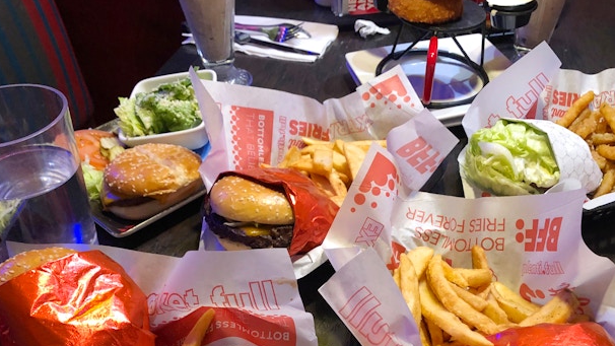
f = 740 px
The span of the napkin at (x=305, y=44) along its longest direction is 0.228 m.
